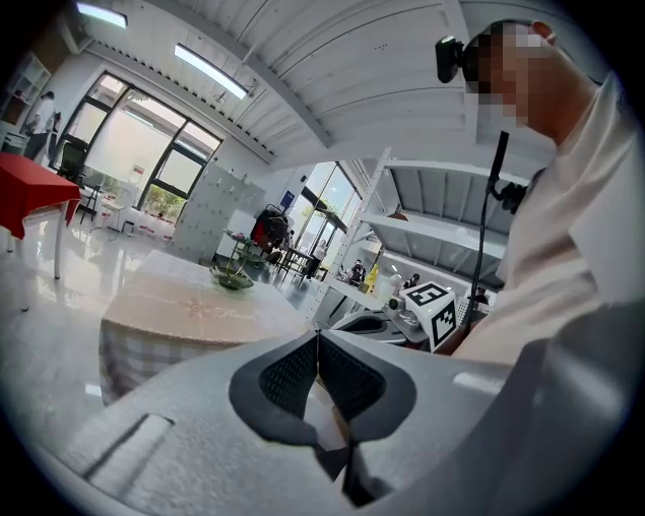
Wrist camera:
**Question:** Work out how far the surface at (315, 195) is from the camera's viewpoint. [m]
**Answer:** Around 4.952 metres

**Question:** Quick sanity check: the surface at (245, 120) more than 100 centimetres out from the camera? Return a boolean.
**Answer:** True

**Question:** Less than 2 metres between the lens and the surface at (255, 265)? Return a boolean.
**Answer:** False

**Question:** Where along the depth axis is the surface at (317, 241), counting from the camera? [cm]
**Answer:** Around 565.8 centimetres

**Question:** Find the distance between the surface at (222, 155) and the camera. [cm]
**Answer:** Around 255.4 centimetres

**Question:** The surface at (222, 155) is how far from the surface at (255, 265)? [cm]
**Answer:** Around 266.2 centimetres

